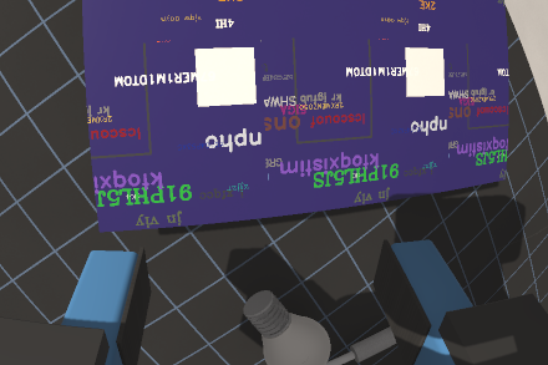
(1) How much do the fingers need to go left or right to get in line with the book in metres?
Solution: Something like 0.010 m to the right.
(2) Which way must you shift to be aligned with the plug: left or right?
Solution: Right, I think.
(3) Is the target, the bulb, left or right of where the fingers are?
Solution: Confirmed: right.
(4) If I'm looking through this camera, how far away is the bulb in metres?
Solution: Around 0.143 m.
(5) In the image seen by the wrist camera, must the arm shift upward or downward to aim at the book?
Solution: Up, in the camera frame.
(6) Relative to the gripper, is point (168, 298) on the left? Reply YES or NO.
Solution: YES.
